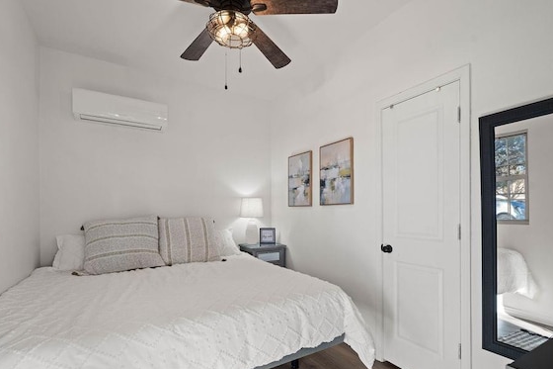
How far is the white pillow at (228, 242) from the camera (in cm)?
322.9
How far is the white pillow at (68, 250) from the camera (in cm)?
255.9
